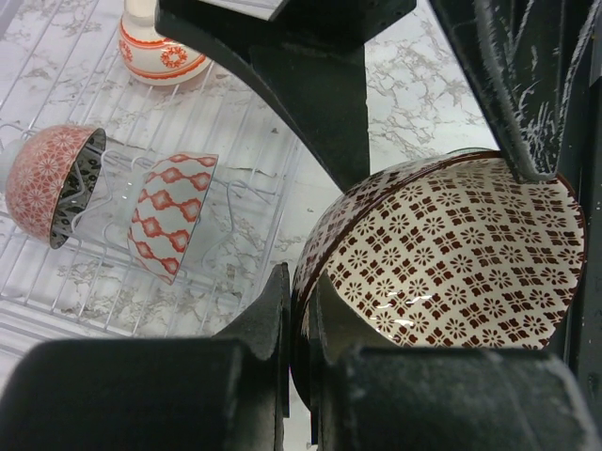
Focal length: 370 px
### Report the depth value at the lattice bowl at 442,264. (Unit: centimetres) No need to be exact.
It's roughly 17 centimetres from the lens.

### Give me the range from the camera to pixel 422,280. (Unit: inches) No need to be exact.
Close to 7 inches.

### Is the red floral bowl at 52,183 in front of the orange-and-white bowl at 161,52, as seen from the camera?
yes

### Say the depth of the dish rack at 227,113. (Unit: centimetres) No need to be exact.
Looks like 42 centimetres.

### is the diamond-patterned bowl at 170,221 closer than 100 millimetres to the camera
no

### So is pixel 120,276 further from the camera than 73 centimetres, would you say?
no

